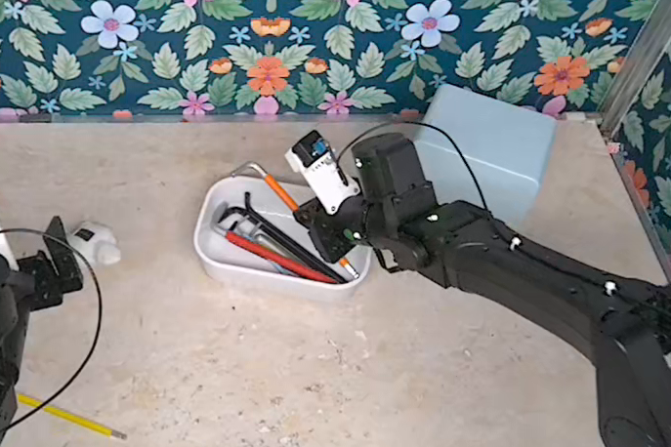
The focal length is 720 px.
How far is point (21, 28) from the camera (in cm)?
112.0
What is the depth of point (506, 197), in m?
0.941
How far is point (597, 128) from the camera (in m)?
1.228
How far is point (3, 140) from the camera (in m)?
1.205
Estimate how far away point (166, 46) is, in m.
1.156
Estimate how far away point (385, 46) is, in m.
1.153
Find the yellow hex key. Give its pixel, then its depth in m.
(106, 430), 0.895 m
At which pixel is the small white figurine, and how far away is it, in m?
(95, 239), 1.028 m
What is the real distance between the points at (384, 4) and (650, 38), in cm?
41.9
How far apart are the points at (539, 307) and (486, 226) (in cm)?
10.3
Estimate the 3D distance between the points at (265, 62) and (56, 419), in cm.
63.0
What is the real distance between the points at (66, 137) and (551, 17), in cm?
80.6
